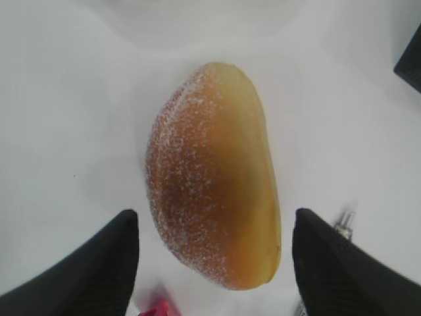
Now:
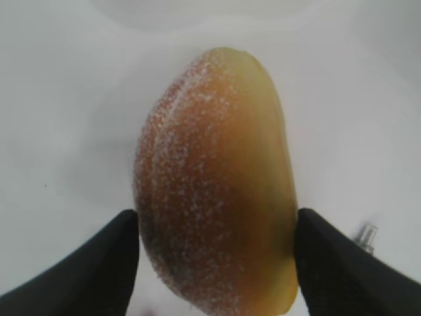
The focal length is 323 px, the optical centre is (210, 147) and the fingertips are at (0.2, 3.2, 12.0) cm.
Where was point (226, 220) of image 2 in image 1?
[213, 195]
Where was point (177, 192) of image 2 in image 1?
[175, 172]
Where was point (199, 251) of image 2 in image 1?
[192, 218]
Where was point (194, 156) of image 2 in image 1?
[188, 145]
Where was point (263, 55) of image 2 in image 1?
[248, 67]
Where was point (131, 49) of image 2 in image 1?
[140, 63]
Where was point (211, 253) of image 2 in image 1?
[202, 219]
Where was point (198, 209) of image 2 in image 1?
[192, 185]
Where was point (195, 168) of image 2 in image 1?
[189, 154]
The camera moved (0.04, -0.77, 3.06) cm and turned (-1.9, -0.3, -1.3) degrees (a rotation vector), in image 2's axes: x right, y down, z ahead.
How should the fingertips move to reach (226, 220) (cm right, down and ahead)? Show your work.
Same point in image 1: (213, 195)
Lens distortion: small
With the camera's turn undone = (213, 195) rotated by (1.9, 0.3, 1.3) degrees = (214, 184)
Parallax in y = 184 − 220 = -36 px
Pixels from centre = 184 − 147 = 37 px
Depth = (focal length × move down − pixels from centre × move ahead) / parallax = (323 × (-0.77) − 37 × 3.06) / (-36) = (-248.71 − 113.22) / (-36) = -361.93 / (-36) = 10.1 cm
Right of the camera = (x − centre x) × depth / focal length = (226 − 210) × 10.1 / 323 = 0.5 cm
Down from the camera = (y − centre y) × depth / focal length = (220 − 147) × 10.1 / 323 = 2.3 cm
Offset = (right, down, depth) − fingertips = (0.5, 2.3, 10.1) − (0.2, 3.2, 12.0) = (0.3, -0.9, -1.9) cm
Between the fingers? maybe
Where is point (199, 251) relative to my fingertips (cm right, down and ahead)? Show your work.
Same point in image 1: (192, 218)
Lens distortion: small
With the camera's turn undone = (192, 218) rotated by (1.9, 0.3, 1.3) degrees = (192, 206)
Parallax in y = 206 − 251 = -45 px
Pixels from centre = 206 − 147 = 59 px
Depth = (focal length × move down − pixels from centre × move ahead) / parallax = (323 × (-0.77) − 59 × 3.06) / (-45) = (-248.71 − 180.54) / (-45) = -429.25 / (-45) = 9.5 cm
Right of the camera = (x − centre x) × depth / focal length = (199 − 210) × 9.5 / 323 = -0.3 cm
Down from the camera = (y − centre y) × depth / focal length = (251 − 147) × 9.5 / 323 = 3.1 cm
Offset = (right, down, depth) − fingertips = (-0.3, 3.1, 9.5) − (0.2, 3.2, 12.0) = (-0.5, -0.1, -2.5) cm
Between the fingers? maybe
